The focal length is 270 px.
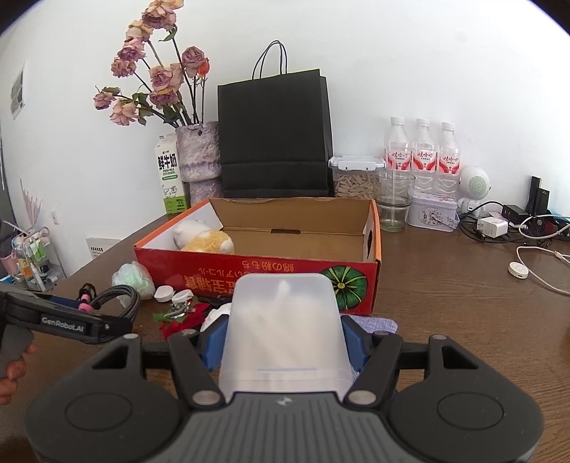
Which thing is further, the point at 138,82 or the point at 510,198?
the point at 138,82

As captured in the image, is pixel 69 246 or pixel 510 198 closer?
pixel 510 198

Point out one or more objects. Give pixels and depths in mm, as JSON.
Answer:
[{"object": "translucent white plastic container", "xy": [285, 327], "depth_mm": 110}]

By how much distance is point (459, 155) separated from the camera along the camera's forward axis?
486mm

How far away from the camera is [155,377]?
0.211 meters

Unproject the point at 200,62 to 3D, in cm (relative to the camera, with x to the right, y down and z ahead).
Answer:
(-18.4, -41.9, 43.2)

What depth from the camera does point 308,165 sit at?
21.31 inches

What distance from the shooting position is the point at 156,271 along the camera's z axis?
0.339 meters

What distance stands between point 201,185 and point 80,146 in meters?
0.806

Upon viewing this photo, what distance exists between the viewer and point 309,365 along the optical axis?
9.5cm

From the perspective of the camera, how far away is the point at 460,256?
390mm

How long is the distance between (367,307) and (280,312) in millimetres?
190

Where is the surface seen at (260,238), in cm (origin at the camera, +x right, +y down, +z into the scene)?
(-4.9, -3.7, 50.6)

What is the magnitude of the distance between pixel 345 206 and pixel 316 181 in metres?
0.124

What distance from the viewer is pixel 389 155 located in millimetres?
529

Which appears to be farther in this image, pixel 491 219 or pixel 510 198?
pixel 510 198

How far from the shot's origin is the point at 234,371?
0.306 ft

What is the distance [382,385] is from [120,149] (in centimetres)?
108.1
